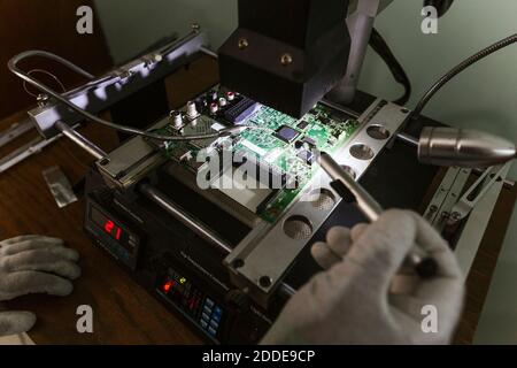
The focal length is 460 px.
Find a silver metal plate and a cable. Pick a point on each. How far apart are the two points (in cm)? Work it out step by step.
Silver metal plate: at (305, 213), depth ~ 46.3 cm
Cable: at (98, 120), depth ~ 49.6 cm
Difference in the image plane ~ 24.0 cm
Depth difference = 49.6 - 46.3 = 3.3 cm
Distance = sqrt(difference in the image plane**2 + depth difference**2) = sqrt(24.0**2 + 3.3**2) = 24.2 cm
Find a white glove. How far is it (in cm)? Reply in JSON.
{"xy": [372, 289], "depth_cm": 31.3}
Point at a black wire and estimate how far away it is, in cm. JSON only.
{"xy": [391, 64], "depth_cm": 61.6}
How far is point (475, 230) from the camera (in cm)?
48.3
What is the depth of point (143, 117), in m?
0.66
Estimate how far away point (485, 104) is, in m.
0.63
